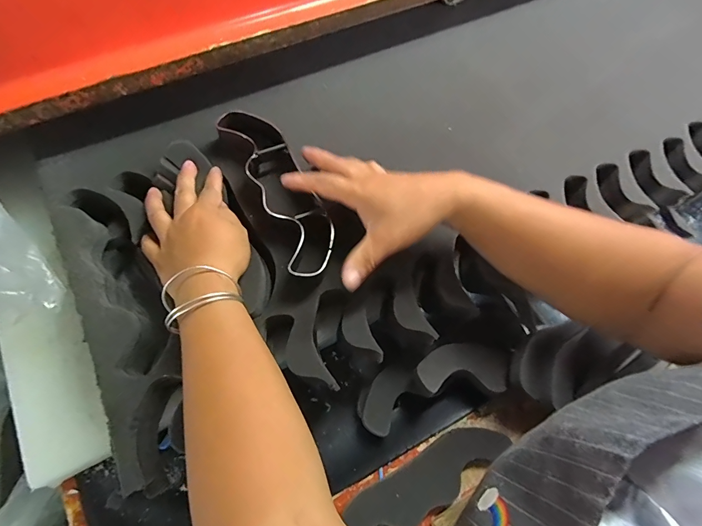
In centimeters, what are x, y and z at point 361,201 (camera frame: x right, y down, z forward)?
(0.8, -5.5, 33.0)

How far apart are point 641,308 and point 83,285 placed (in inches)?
18.78

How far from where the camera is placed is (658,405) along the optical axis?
0.211 metres

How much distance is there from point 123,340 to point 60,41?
27.3 centimetres

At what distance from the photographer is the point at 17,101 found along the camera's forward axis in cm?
32.8

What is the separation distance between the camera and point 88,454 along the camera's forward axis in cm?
35.4

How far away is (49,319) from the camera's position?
0.368 m

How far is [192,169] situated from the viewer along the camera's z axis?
1.288 feet

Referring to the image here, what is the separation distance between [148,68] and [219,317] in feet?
0.887

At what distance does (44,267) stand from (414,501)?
46.4cm

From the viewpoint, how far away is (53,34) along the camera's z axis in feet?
1.032

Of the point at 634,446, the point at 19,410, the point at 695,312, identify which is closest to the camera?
the point at 634,446

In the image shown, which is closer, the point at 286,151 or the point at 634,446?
the point at 634,446

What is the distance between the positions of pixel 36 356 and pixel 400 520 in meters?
0.433

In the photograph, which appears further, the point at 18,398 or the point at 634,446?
the point at 18,398

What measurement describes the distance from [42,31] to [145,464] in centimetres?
38.5

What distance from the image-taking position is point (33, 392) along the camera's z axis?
13.40 inches

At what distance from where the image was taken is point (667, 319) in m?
0.290

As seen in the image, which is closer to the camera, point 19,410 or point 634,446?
point 634,446

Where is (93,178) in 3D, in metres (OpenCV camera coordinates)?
(-0.278, -0.091, 0.384)

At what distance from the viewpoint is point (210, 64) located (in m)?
0.393

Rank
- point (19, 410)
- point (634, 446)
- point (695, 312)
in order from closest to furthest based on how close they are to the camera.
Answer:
point (634, 446) < point (695, 312) < point (19, 410)

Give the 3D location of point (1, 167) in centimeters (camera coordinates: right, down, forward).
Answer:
(-37.1, -10.1, 37.3)
